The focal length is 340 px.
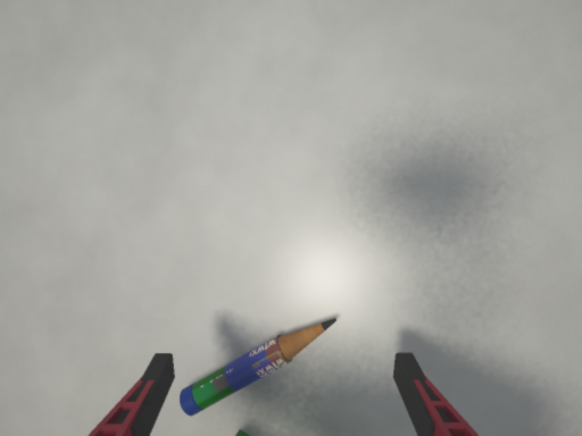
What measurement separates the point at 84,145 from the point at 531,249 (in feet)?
0.90

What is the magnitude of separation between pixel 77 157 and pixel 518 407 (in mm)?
297

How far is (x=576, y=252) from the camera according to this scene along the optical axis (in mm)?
169

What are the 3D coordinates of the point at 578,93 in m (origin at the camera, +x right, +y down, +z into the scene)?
(0.144, -0.062, 0.173)

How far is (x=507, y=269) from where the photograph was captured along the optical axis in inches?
6.87

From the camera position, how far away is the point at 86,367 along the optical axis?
0.22m

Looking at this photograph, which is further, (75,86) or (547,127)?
(75,86)

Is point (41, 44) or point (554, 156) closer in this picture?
point (554, 156)

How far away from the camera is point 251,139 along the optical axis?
20.8 centimetres

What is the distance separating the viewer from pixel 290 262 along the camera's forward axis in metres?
0.20

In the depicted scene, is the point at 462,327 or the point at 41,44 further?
the point at 41,44

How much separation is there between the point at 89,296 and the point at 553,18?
12.26 inches

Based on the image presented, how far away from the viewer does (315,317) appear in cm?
19.3

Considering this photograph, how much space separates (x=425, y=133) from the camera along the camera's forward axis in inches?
7.36

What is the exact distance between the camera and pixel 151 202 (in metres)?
0.22

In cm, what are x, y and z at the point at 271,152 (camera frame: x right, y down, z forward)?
(-1.2, -3.9, 20.5)

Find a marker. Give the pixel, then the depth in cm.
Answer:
(248,368), 18.4 cm

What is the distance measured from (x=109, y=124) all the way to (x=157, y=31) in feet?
0.23
